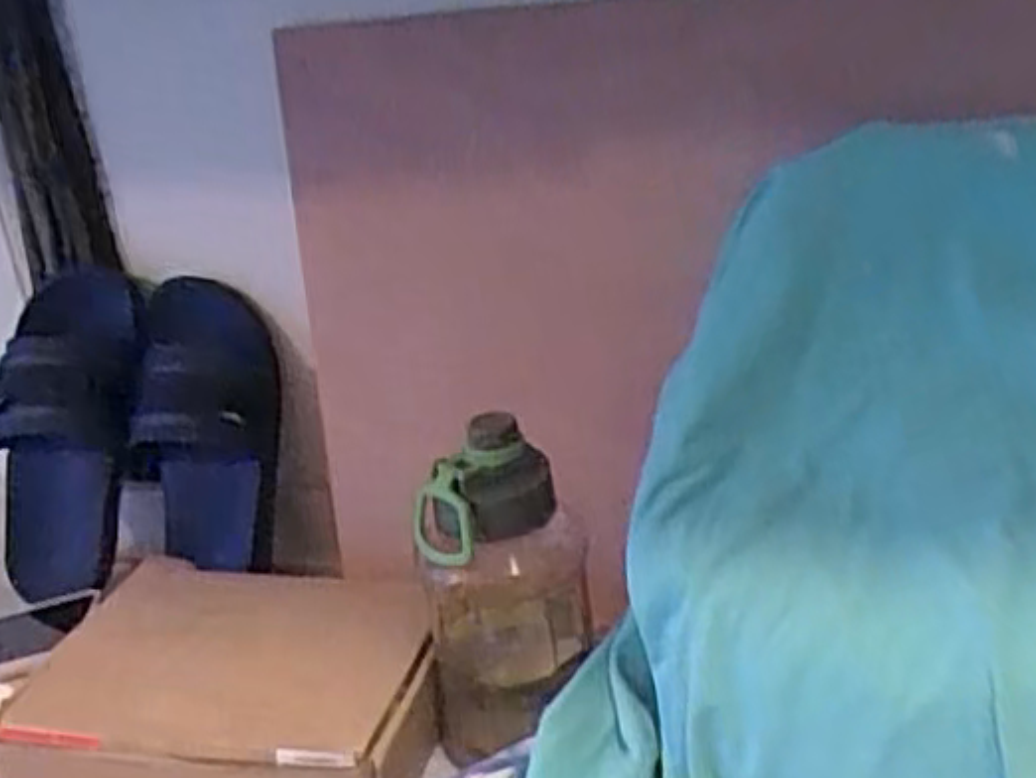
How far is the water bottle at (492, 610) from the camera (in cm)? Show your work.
Endpoints: (479, 412), (523, 737)
Physical size ≈ 21.4 cm
Size in the image = √((523 - 479)² + (737 - 412)²) = 328 px
Focal length ≈ 1230 px
Distance from the camera = focal length · physical size / size in the image = 1230 · 21.4 / 328 = 80.2 cm
